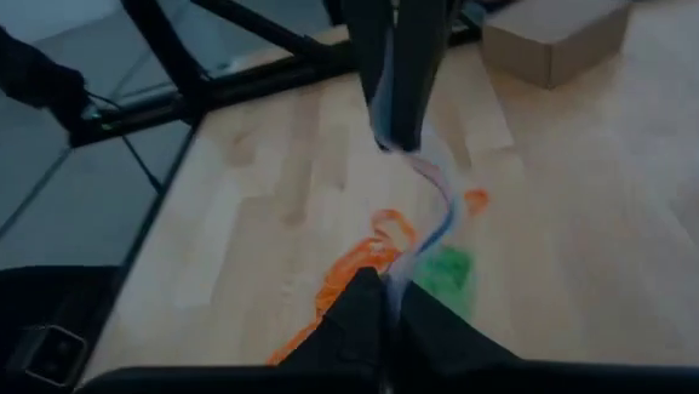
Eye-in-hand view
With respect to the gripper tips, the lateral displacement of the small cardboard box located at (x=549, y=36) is 204 mm right.
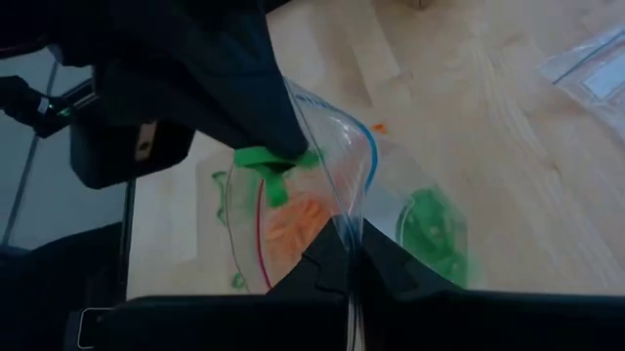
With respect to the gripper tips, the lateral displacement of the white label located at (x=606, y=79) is 244 mm right.
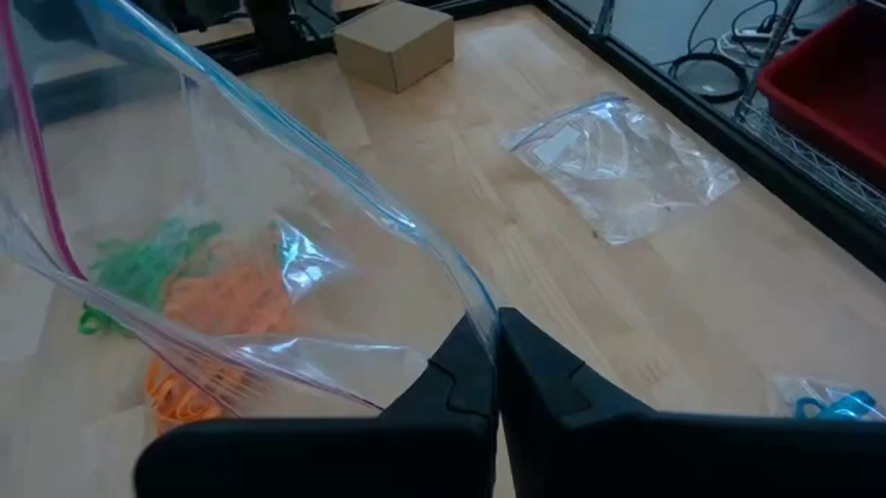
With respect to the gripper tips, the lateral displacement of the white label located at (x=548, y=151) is 84 mm right.
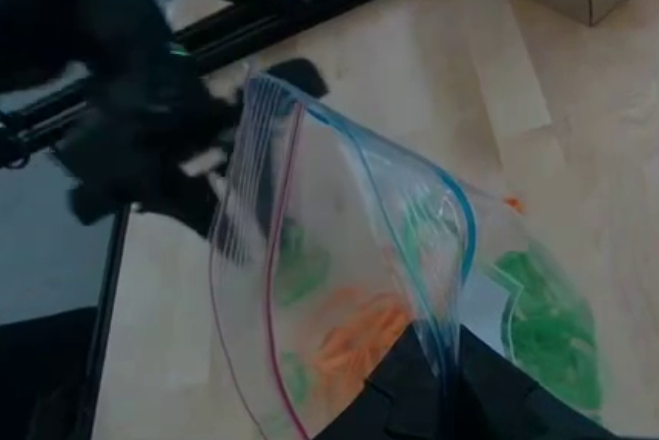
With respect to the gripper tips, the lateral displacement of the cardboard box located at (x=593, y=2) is 147 mm right.
